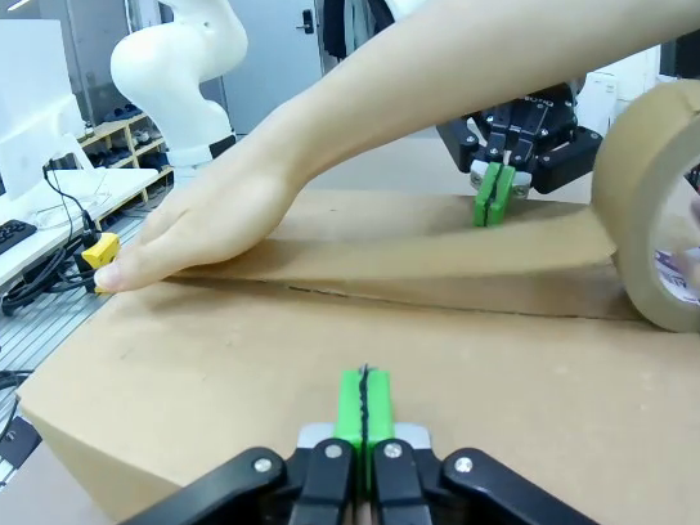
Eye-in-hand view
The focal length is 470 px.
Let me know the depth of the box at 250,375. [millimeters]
184mm

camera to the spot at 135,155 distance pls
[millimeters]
2752mm

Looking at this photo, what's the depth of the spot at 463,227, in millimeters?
280mm

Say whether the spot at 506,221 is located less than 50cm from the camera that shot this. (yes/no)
yes

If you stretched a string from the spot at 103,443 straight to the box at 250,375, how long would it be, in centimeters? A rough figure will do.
7cm

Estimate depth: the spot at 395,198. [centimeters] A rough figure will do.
33cm

